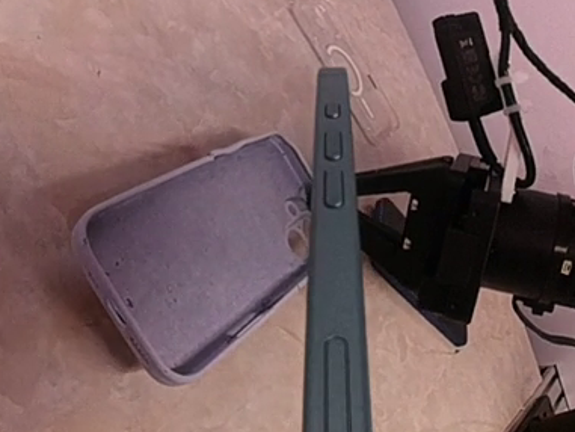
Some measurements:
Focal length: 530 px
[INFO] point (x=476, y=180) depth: 238 millimetres.
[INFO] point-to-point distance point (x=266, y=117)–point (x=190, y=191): 124 millimetres.
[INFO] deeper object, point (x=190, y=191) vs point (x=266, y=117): Point (x=266, y=117).
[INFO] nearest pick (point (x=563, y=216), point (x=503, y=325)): Point (x=563, y=216).
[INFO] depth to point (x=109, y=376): 197 millimetres.
